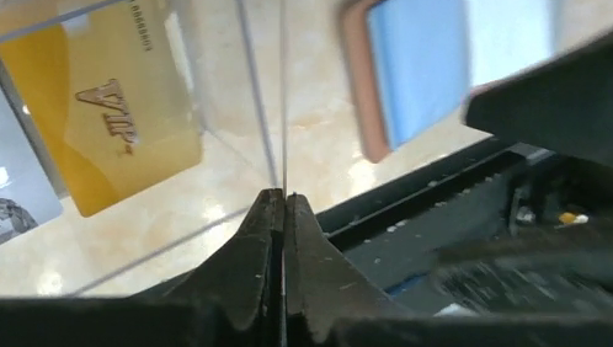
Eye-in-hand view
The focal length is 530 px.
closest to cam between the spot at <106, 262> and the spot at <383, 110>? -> the spot at <106, 262>
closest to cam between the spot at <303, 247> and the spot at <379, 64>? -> the spot at <303, 247>
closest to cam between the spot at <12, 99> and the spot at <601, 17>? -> the spot at <12, 99>
